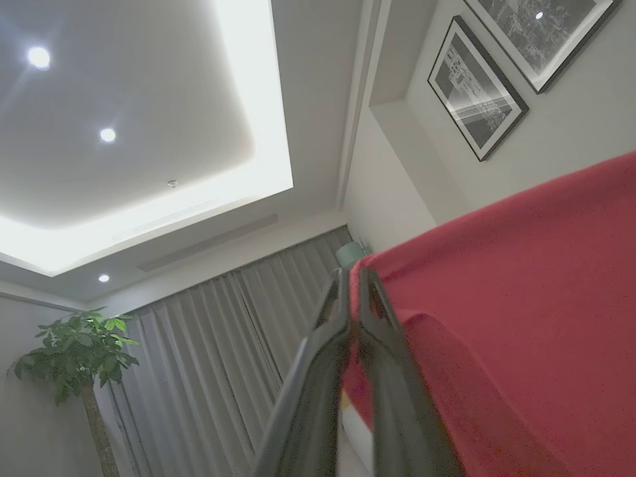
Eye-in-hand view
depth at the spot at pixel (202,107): 2.22 m
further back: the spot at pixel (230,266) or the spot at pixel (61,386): The spot at pixel (230,266)
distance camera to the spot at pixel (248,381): 3.36 m
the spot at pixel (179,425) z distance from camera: 3.20 m
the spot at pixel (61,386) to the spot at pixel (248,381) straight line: 1.52 m
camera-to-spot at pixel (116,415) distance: 3.21 m
